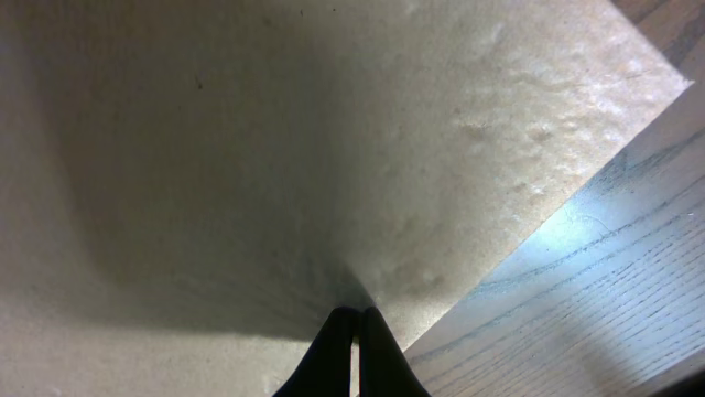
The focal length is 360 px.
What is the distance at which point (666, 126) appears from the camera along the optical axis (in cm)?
17.0

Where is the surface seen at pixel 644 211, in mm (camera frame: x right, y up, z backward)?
(152, -6, -187)

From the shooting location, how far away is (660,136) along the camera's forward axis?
17.2 centimetres

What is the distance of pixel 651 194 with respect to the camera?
183mm

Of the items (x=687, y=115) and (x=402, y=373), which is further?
(x=687, y=115)

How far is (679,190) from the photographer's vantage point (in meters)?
0.182

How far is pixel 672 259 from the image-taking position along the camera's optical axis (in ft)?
0.645

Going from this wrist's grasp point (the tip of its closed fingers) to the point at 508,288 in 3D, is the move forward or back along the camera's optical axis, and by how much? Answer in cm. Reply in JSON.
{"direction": "forward", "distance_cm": 11.2}

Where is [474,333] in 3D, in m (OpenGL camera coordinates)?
(0.073, -0.083, -0.220)

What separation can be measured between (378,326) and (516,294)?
158 millimetres

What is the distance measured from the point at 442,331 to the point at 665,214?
0.137m

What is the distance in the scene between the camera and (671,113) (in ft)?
0.549

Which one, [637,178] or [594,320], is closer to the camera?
[637,178]

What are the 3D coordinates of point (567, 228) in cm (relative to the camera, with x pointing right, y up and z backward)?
(11.4, -1.6, -19.1)

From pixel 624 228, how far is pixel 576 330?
70mm

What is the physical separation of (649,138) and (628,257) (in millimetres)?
67

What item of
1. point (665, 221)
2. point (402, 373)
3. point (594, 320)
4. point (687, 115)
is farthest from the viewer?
point (594, 320)

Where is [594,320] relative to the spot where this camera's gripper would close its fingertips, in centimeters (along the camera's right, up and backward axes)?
(14.5, -3.9, -11.8)

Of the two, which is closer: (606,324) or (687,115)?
(687,115)

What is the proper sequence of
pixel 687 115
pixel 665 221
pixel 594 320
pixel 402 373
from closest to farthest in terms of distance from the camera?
pixel 402 373
pixel 687 115
pixel 665 221
pixel 594 320

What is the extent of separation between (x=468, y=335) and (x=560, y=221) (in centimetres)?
8.8

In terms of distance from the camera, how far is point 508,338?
0.221 m

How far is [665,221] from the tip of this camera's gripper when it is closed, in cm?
19.2

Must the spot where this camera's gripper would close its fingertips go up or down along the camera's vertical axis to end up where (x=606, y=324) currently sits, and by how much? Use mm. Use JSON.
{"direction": "down", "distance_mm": 42}

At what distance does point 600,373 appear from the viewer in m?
0.229

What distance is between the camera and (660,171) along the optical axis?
17.8 centimetres
